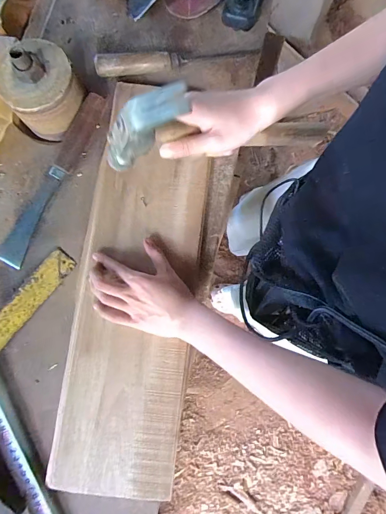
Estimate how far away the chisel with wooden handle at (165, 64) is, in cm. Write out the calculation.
Edges: (93, 59), (258, 53)
Real size ≈ 24.8 cm
Size in the image = √((258 − 93)² + (59 − 53)²) = 165 px
Focal length ≈ 320 px
Depth = focal length × real size ÷ size in the image = 320 × 24.8 ÷ 165 = 48.1 cm
